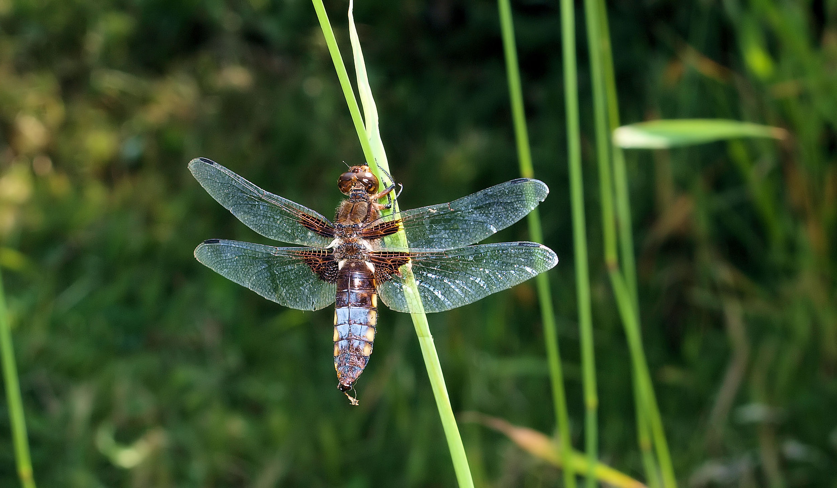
Operator: What is the real-world size of the dragonfly at its longest, in m? Leave out the unit.
Robot: 0.074
